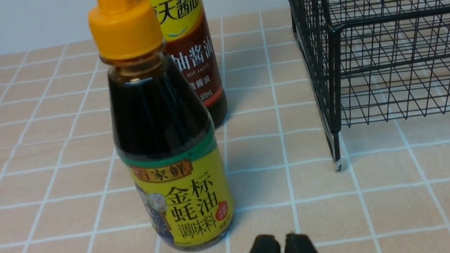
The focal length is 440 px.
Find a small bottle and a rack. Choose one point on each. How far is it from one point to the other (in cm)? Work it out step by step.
Small bottle: at (162, 122), depth: about 21.7 cm
Rack: at (424, 46), depth: about 42.3 cm
Difference across the image: about 22.0 cm
Depth difference = 42.3 - 21.7 = 20.6 cm
Distance = sqrt(difference across the image^2 + depth difference^2) = sqrt(22.0^2 + 20.6^2) = 30.1 cm
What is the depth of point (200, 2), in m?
0.317
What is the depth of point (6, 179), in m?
0.349
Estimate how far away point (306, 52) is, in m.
0.405
